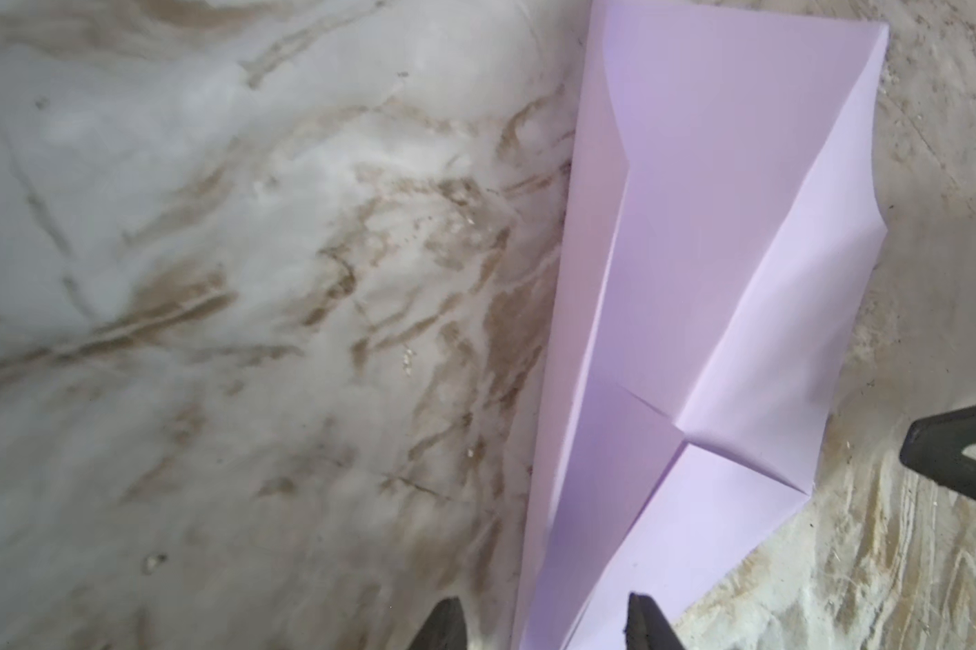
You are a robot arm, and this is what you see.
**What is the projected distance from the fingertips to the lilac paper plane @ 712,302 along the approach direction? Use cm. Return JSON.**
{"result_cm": 4.2}

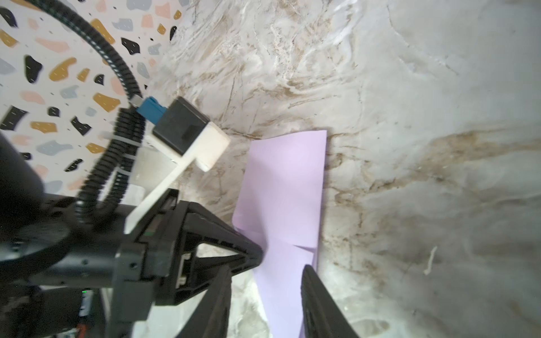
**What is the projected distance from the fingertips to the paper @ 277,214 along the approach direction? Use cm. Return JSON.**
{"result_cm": 8.8}

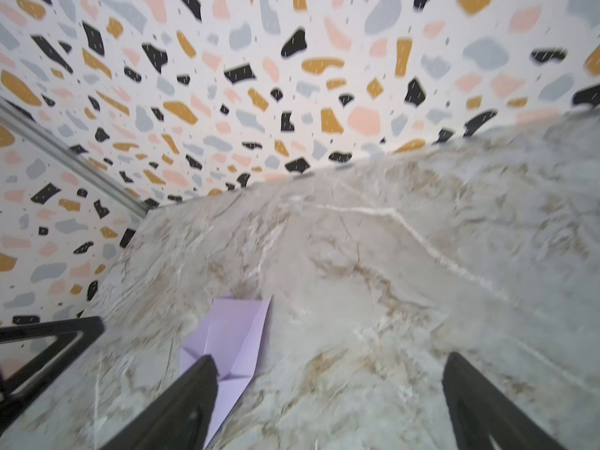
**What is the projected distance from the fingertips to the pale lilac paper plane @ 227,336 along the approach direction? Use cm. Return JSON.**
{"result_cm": 20.7}

